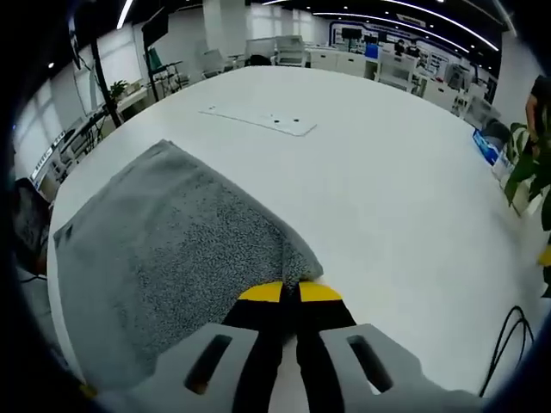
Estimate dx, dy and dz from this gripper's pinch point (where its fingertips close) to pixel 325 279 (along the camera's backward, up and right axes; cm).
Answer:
(-0.5, -0.6, 2.1)

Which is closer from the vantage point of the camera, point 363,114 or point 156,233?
point 156,233

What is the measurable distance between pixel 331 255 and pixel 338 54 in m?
2.596

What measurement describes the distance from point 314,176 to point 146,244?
0.637ft

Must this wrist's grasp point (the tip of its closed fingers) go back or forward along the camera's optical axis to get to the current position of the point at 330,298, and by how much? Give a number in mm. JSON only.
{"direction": "back", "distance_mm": 40}

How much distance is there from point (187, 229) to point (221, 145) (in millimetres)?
159

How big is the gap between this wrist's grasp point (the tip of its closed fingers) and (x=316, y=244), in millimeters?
35

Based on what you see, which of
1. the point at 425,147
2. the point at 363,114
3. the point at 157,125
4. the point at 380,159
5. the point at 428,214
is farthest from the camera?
the point at 157,125

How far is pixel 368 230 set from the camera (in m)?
0.159

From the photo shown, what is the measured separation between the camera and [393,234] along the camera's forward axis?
0.503 ft

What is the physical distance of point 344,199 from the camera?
0.183 metres

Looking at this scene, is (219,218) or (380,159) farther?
(380,159)

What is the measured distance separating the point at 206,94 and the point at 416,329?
717 mm

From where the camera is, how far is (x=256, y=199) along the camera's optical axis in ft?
0.616

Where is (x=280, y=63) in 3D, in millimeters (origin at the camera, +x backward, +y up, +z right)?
(-2133, 2039, -66)

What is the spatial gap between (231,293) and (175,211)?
10.3 cm

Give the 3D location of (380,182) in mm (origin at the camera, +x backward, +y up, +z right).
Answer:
(-197, 22, 114)

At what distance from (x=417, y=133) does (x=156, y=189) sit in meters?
0.457

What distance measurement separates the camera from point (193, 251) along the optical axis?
133mm

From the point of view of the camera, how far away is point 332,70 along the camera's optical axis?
193.3 cm

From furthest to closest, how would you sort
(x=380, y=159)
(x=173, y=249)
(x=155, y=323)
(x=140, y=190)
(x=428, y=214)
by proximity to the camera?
(x=380, y=159) → (x=140, y=190) → (x=428, y=214) → (x=173, y=249) → (x=155, y=323)

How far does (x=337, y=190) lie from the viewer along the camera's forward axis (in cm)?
19.2

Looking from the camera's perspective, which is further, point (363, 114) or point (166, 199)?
point (363, 114)

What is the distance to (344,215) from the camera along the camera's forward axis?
17.1cm

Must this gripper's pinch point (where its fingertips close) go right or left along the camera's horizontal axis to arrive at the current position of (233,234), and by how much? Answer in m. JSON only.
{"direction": "left", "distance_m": 0.053}

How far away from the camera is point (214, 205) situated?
16.5 centimetres

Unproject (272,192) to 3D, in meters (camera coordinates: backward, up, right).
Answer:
(-0.194, 0.010, -0.013)
